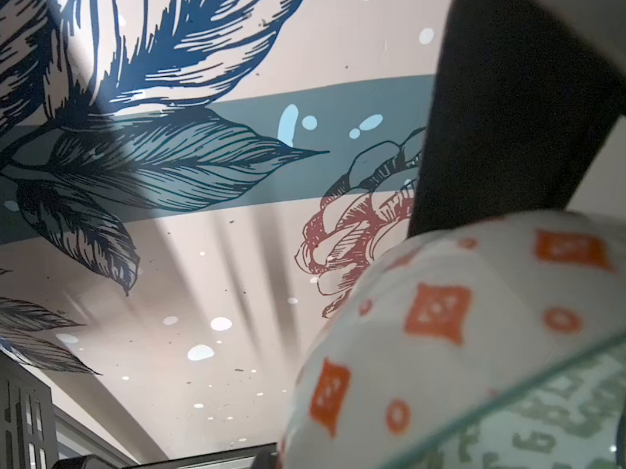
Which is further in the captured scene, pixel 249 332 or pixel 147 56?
pixel 249 332

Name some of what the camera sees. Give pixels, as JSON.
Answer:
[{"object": "grey-green patterned bowl", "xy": [513, 446]}]

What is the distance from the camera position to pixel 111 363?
0.445 meters

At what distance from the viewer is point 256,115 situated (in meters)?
0.257

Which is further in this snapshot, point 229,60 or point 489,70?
point 229,60

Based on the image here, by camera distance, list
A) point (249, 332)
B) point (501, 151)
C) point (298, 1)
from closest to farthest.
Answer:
point (501, 151) → point (298, 1) → point (249, 332)

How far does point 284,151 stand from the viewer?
278 millimetres

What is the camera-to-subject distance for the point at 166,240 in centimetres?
32.7

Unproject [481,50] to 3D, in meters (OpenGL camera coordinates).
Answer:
(0.035, 0.036, -0.084)

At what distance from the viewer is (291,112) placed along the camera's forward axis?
258 millimetres

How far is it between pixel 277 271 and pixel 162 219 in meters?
0.112

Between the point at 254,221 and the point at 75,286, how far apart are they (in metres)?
0.176

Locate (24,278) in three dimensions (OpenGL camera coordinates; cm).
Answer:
(-24.7, -3.5, -33.7)

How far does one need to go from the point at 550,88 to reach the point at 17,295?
0.418m

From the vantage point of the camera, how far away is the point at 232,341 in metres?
0.445

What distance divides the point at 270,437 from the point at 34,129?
571mm

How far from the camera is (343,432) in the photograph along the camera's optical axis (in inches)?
2.52

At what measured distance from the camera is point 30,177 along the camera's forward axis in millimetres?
270
